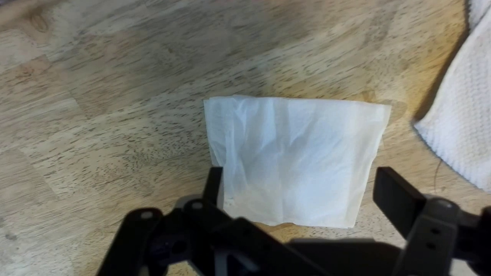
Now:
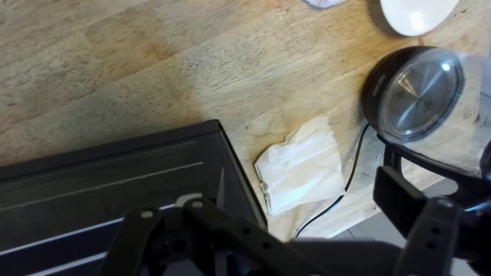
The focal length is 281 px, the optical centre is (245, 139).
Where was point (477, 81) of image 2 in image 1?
out of view
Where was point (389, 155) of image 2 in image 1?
out of view
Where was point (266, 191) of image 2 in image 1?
out of view
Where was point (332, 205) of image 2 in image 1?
out of view
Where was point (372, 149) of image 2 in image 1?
out of view
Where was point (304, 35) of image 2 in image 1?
hidden
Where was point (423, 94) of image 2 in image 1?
out of view
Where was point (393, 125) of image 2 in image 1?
out of view
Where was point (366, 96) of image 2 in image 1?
out of view
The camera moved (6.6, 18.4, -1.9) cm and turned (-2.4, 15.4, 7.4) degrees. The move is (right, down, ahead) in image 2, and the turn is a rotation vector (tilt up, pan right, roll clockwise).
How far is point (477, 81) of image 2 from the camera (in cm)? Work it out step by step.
Match in image 1: out of view, so can't triangulate
Depth ~ 50.9 cm
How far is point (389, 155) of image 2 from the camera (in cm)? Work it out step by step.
Match in image 1: out of view, so can't triangulate
Depth ~ 46.8 cm
